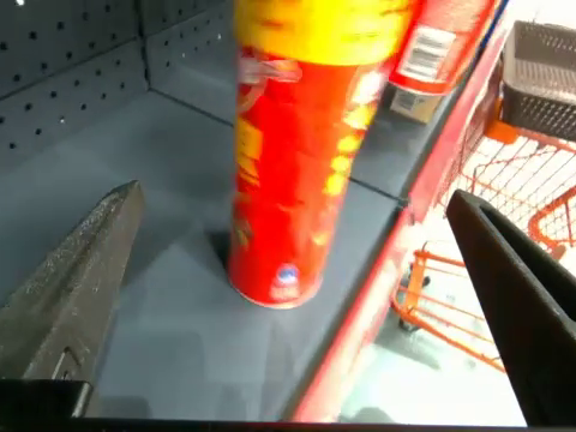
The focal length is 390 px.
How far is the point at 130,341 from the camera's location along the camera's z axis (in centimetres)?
23.2

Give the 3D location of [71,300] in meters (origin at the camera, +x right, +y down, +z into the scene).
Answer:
(-0.044, 0.017, 0.076)

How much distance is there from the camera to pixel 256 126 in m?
0.169

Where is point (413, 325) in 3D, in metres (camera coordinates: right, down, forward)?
(0.427, 0.376, 1.364)

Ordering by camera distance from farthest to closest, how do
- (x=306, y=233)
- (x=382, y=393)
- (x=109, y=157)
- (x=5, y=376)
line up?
(x=382, y=393) > (x=109, y=157) > (x=306, y=233) > (x=5, y=376)

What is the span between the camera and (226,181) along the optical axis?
34.1 centimetres

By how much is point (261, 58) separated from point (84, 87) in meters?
0.267

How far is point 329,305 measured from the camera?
0.890 feet

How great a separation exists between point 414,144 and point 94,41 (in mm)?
326

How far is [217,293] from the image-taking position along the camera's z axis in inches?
10.39

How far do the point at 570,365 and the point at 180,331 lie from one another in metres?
0.208

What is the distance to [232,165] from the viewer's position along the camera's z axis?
358 millimetres

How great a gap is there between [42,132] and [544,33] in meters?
1.043

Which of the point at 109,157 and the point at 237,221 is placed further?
the point at 109,157

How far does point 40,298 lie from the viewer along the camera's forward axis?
0.075 metres

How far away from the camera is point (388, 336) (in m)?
1.313

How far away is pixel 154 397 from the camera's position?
212 millimetres

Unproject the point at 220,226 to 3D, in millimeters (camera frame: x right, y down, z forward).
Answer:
(-53, 8, 305)

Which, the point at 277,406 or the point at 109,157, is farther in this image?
the point at 109,157

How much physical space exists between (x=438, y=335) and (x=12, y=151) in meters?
1.245

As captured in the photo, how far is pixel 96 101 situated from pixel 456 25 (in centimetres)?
30.9

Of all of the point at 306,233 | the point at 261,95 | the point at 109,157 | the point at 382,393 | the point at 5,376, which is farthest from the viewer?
the point at 382,393

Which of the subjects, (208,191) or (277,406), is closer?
(277,406)
